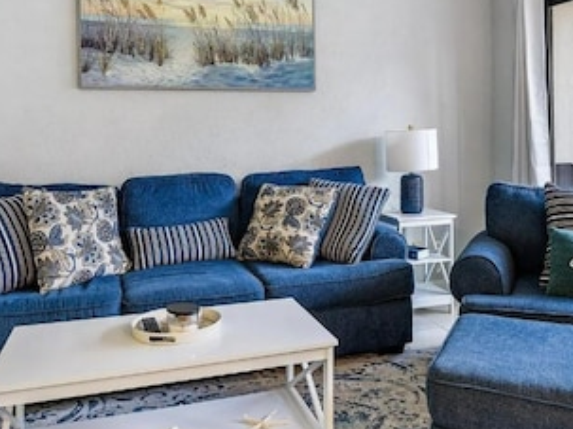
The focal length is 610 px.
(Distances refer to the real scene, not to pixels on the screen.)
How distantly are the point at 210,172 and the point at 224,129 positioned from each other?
0.31 meters

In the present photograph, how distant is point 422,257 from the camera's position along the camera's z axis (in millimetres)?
3663

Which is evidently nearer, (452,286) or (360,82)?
(452,286)

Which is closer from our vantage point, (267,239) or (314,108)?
(267,239)

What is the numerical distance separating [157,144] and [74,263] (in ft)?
3.37

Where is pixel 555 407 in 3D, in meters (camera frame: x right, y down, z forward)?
(0.72, 0.51, 1.65)

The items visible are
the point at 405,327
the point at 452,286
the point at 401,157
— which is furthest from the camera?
the point at 401,157

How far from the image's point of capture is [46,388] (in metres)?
1.82

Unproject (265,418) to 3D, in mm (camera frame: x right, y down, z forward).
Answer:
(-64, 707, 2255)

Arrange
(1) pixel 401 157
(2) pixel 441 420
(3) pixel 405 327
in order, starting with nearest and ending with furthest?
(2) pixel 441 420 → (3) pixel 405 327 → (1) pixel 401 157

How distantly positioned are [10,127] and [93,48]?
62 centimetres

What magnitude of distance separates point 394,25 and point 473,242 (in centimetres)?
193

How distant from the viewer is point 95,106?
3589 millimetres

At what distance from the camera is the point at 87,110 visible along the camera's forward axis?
358 cm

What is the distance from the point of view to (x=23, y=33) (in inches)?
135

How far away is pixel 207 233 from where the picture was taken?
340 cm

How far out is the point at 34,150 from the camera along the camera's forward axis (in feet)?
11.6

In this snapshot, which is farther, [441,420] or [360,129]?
[360,129]

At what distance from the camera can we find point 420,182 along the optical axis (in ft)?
12.8

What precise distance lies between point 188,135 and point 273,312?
1.70 metres

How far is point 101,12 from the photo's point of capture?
3.50 m

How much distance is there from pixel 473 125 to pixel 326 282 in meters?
2.07

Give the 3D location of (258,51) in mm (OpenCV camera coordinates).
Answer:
(-173, -1027, 3785)
